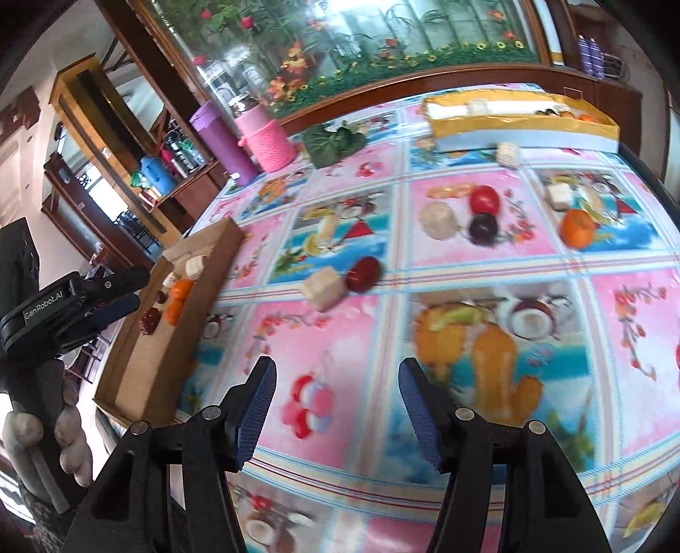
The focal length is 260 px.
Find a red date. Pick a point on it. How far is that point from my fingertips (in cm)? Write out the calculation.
Where the fingertips would meet: pixel (338, 365), depth ~ 12.9 cm
Red date: pixel (363, 274), depth ~ 19.2 cm
Ahead = object depth - fingertip depth = 19.2 - 12.9 = 6.3 cm
Right of the fingertips ~ 1.9 cm
Down from the fingertips ~ -5.0 cm
Straight-line distance = sqrt(ahead**2 + right**2 + down**2) = sqrt(6.3**2 + 1.9**2 + (-5.0)**2) = 8.3 cm
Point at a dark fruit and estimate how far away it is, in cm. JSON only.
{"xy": [483, 227], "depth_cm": 16.7}
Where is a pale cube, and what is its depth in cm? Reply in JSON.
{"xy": [324, 287], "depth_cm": 19.0}
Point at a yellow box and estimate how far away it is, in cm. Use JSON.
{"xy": [522, 121], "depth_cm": 19.3}
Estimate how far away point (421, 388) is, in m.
0.089
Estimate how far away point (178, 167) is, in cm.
147.8
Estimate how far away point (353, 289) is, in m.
0.196
